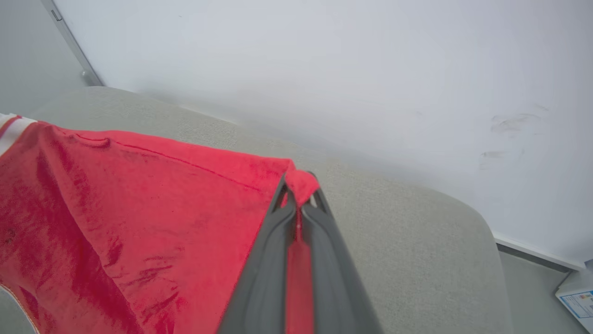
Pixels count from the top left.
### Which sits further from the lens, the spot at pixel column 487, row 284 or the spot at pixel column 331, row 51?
spot at pixel column 331, row 51

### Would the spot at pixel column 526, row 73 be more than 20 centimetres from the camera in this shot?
Yes

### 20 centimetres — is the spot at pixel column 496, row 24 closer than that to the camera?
No

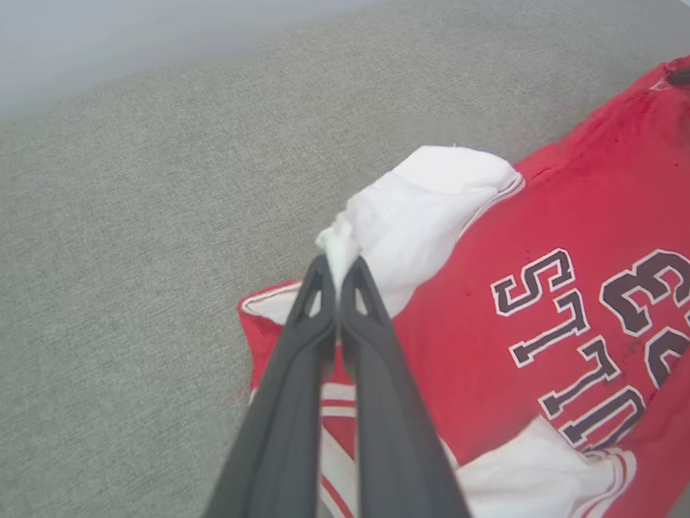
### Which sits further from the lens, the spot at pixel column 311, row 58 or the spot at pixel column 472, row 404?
spot at pixel column 311, row 58

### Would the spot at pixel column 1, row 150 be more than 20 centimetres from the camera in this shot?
Yes

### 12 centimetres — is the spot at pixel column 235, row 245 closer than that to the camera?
No

